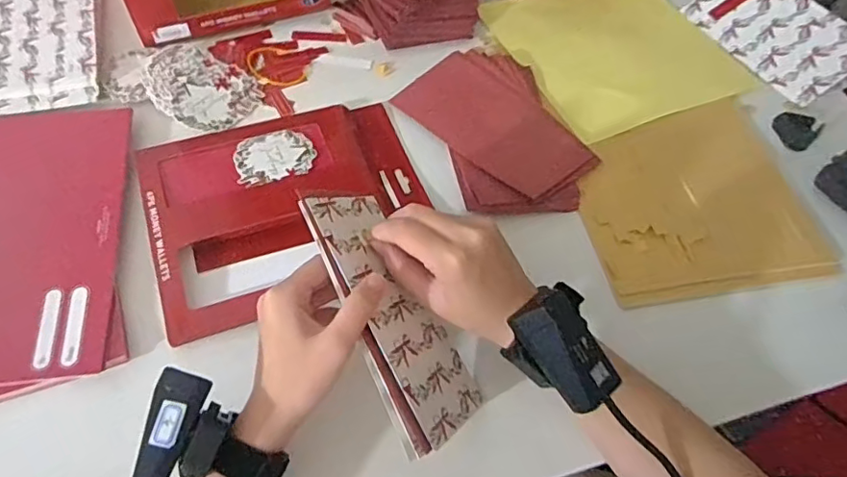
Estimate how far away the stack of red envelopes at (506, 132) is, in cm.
52.8
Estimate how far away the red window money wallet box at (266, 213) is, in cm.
48.8
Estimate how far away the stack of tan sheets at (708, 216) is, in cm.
50.4
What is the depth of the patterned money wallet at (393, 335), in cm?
38.1
